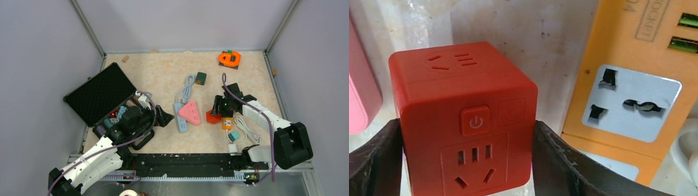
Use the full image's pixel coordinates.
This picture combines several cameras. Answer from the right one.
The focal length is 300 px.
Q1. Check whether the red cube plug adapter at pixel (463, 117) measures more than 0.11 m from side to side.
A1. No

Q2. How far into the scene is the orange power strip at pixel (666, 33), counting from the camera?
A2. 0.118 m

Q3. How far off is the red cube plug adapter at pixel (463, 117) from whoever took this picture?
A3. 0.122 m

